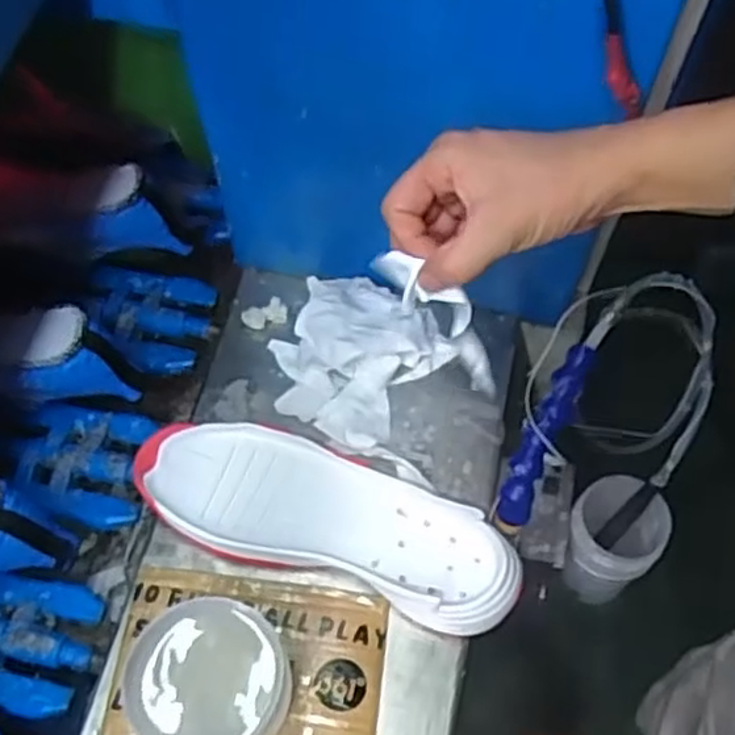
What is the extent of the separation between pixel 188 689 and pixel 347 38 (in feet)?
1.33

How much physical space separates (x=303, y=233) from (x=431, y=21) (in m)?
0.24

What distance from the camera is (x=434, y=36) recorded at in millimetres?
506

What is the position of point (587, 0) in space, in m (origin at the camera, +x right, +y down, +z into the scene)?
(0.122, -0.204, 0.478)

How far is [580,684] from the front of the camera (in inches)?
56.89

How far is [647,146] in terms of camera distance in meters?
0.43

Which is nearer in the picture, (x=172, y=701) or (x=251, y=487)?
(x=172, y=701)

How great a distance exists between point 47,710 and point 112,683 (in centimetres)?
6.9

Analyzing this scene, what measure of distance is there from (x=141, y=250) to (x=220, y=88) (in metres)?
0.25

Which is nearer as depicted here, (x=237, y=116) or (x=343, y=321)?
(x=237, y=116)

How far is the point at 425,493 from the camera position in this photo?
0.61 meters

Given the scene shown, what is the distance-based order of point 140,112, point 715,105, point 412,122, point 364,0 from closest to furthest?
point 715,105, point 364,0, point 412,122, point 140,112

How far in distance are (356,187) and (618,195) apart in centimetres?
24.0

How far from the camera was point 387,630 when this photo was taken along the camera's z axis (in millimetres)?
586

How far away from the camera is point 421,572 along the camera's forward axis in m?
0.59

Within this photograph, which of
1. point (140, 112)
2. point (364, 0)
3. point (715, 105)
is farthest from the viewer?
point (140, 112)

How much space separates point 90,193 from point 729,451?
3.870ft

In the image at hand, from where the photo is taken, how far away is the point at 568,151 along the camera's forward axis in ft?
1.44

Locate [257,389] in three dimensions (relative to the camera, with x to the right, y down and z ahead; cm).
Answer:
(-8.9, 1.8, 69.0)

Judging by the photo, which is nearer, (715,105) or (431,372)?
(715,105)

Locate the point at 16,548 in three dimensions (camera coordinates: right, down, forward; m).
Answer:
(-0.244, 0.126, 0.591)

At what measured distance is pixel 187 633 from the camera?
0.53m

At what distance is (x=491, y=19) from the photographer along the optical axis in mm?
491
